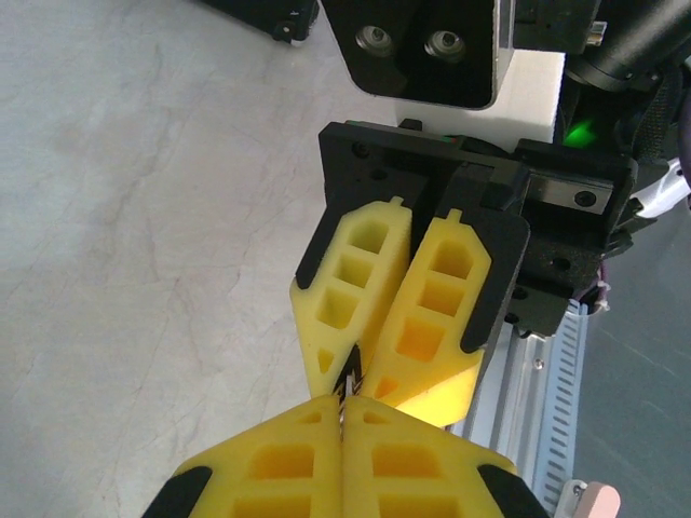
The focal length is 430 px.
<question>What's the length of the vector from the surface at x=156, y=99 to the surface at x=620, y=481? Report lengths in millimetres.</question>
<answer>622 millimetres</answer>
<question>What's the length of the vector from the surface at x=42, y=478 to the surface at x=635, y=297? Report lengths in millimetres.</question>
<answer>637 millimetres</answer>
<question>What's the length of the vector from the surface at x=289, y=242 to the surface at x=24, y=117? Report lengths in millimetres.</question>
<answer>282 millimetres</answer>
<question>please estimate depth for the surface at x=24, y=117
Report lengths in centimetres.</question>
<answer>40.4 centimetres</answer>
